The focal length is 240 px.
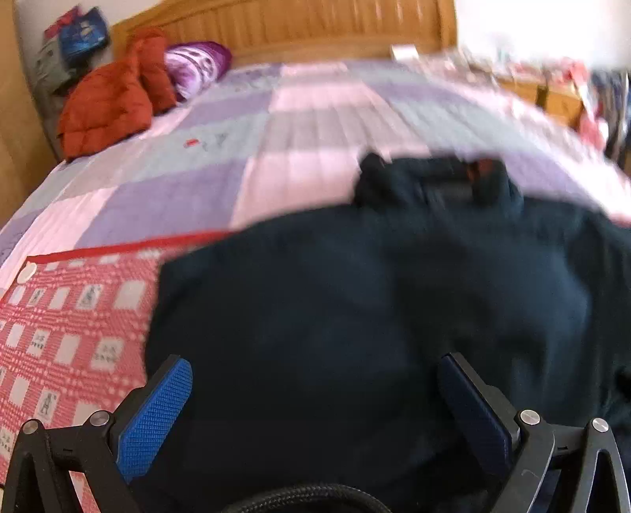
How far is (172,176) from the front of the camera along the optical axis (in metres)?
0.34

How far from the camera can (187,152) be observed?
15.21 inches

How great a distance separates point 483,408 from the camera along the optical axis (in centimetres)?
6.0

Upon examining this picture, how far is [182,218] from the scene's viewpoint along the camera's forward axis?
27.7 cm

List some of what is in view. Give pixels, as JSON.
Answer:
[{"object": "red padded jacket", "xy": [106, 106]}, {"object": "large dark navy jacket", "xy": [375, 296]}, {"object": "wooden headboard", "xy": [296, 28]}, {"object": "red checked blanket", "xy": [71, 315]}]

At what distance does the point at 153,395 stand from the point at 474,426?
11.3 centimetres

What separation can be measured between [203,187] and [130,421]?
1.042ft

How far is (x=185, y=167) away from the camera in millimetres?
353

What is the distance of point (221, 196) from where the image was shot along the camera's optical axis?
11.70 inches

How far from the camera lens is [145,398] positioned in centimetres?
6.5

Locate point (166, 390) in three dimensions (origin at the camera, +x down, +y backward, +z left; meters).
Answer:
(0.048, -0.077, 0.056)

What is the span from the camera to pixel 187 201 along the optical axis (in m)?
0.30

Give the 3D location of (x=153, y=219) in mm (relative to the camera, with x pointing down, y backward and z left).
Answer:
(-59, -280, 206)
